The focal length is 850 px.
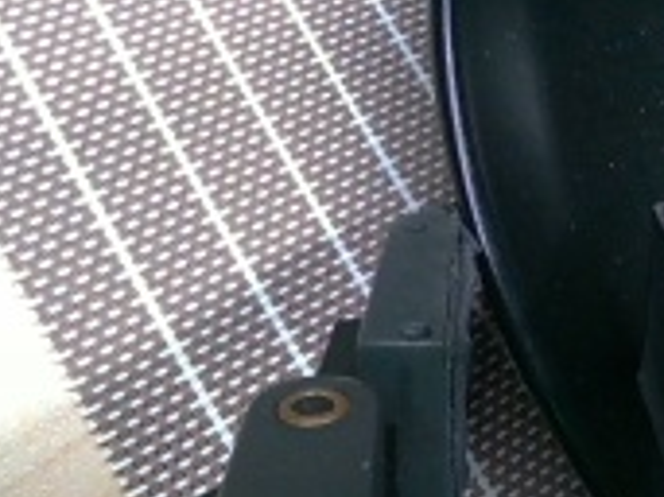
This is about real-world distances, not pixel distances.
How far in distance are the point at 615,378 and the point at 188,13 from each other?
0.080 metres

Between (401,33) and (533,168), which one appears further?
(401,33)

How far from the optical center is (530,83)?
0.360 feet

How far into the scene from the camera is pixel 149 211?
0.389 ft

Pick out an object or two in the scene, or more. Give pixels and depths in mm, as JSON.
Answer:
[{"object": "mat", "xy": [254, 60], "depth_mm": 128}]

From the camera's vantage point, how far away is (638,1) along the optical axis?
4.95 inches

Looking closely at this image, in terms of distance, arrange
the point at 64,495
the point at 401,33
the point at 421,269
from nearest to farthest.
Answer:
the point at 421,269, the point at 64,495, the point at 401,33

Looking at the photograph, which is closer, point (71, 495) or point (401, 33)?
point (71, 495)

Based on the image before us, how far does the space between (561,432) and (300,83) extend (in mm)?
65

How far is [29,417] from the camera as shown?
10.9cm

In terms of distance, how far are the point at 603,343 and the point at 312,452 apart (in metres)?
0.049

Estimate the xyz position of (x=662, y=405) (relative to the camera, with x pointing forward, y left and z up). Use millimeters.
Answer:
(87, -36, -17)

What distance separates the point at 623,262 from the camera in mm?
108

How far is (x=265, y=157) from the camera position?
0.124 meters

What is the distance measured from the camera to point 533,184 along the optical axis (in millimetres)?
105

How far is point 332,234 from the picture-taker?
0.398ft

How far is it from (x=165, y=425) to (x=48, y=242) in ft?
0.091

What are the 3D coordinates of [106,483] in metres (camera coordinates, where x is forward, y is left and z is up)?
(0.108, 0.026, -0.028)
